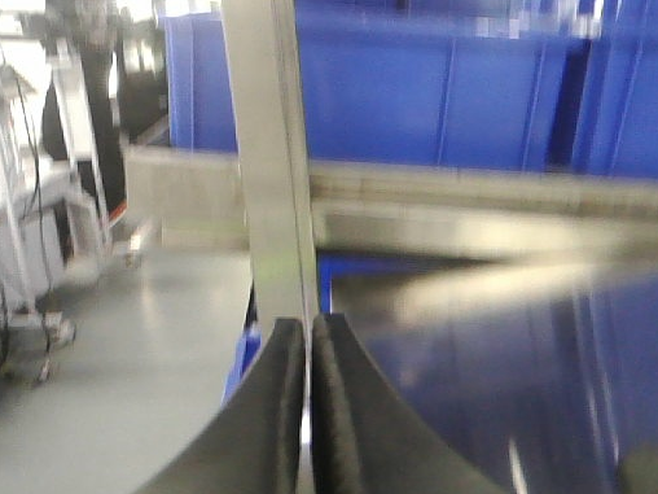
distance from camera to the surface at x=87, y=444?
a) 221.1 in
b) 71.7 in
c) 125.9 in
b)

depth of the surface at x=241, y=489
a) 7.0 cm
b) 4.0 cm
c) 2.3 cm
a)

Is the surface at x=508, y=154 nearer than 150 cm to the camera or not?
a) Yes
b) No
a)

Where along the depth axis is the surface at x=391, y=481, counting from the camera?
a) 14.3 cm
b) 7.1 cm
b)

